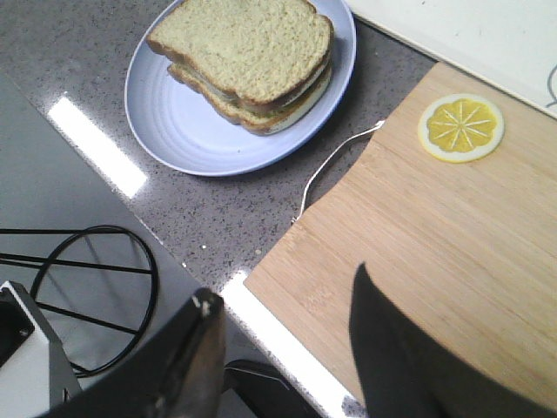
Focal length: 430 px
Question: Along the gripper's pointing direction, how far is the fingertip plane from the plate at x=175, y=122 in cm?
Answer: 32.5

Question: Within 4 centimetres, is the end effector aimed at the plate at x=175, y=122?
Answer: No

